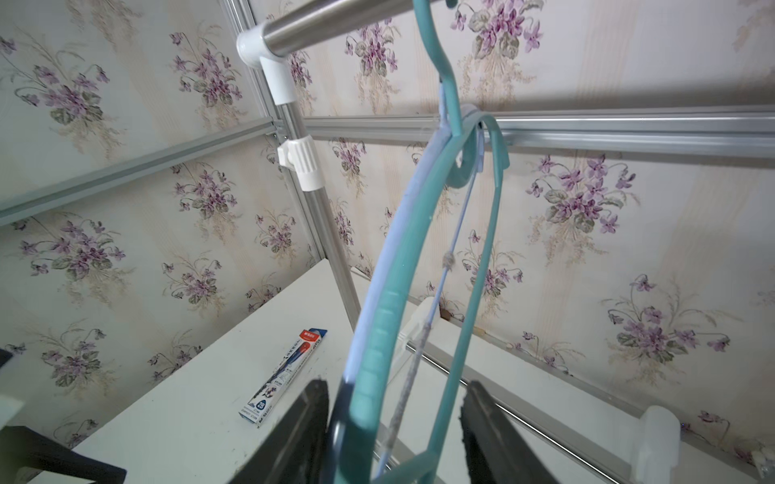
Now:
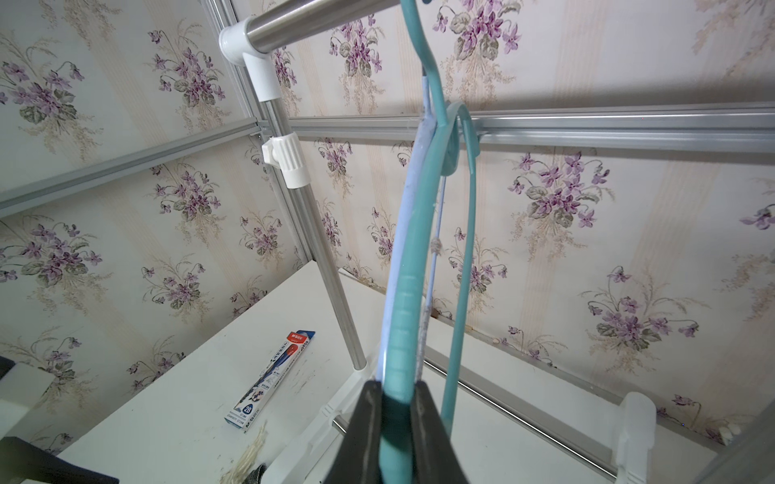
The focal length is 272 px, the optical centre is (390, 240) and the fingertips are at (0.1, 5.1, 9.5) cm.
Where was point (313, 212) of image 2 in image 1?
[327, 212]
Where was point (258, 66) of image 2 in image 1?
[274, 69]
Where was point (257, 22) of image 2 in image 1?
[274, 26]
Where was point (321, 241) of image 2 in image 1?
[334, 240]
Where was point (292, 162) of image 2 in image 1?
[307, 165]
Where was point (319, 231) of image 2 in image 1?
[331, 231]
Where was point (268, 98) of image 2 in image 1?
[284, 101]
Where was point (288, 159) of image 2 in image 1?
[303, 161]
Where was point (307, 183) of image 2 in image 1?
[321, 186]
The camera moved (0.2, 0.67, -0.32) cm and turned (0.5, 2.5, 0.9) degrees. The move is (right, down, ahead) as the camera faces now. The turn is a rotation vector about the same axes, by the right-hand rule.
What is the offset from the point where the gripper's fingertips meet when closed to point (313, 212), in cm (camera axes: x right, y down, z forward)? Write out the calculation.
Same point in image 1: (327, 212)
Lens distortion: small
Without the rotation = (327, 212) rotated by (-0.5, -2.5, -0.9) degrees = (314, 215)
Parallax in y = 215 - 212 = 3 px, too small to triangulate
Depth ≈ 31.3 cm
Right of the camera ≈ -8.8 cm
Down from the camera ≈ -3.0 cm
Offset = (right, down, depth) - fingertips = (-8.8, -3.0, 31.3) - (0.1, 5.1, 9.5) = (-8.9, -8.1, 21.8) cm
Between the fingers? no
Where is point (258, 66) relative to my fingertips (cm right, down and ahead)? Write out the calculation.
Same point in image 1: (274, 69)
Lens distortion: small
Without the rotation = (274, 69) rotated by (-0.5, -2.5, -0.9) degrees = (258, 71)
Parallax in y = 71 - 66 = 5 px, too small to triangulate
Depth ≈ 23.6 cm
Right of the camera ≈ -11.5 cm
Down from the camera ≈ -14.2 cm
Offset = (right, down, depth) - fingertips = (-11.5, -14.2, 23.6) - (0.1, 5.1, 9.5) = (-11.6, -19.3, 14.1) cm
Between the fingers? no
